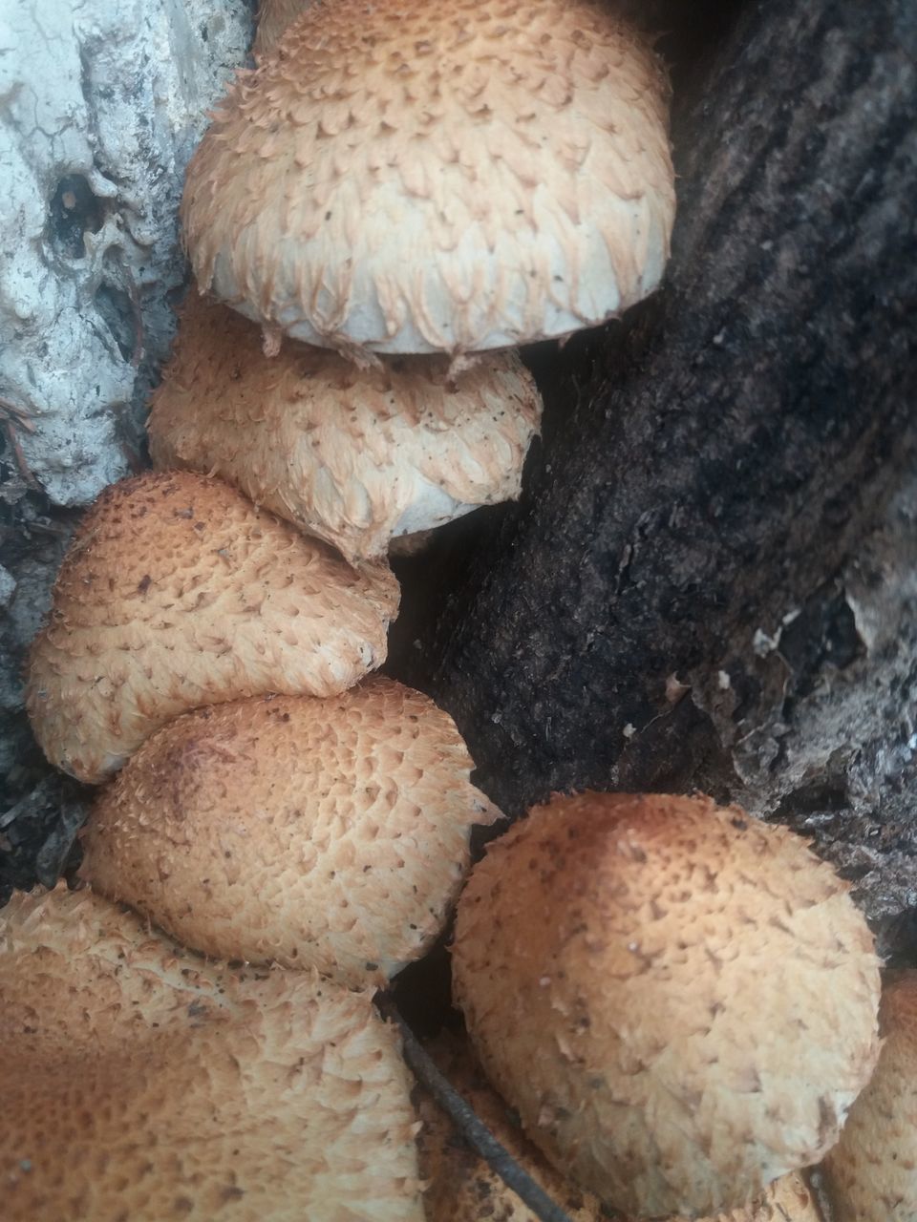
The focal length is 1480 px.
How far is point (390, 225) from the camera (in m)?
0.20
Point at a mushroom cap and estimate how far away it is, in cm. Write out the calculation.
Position in the image: (293, 830)
Endpoints: (84, 845), (496, 815)
Size in pixels = sqrt((496 - 84)^2 + (845 - 815)^2) = 413 px
True size ≈ 6.2 cm
Depth = focal length * true size / size in pixels = 1480 * 6.2 / 413 = 22.2 cm
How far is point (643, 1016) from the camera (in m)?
0.19
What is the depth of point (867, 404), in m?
0.21
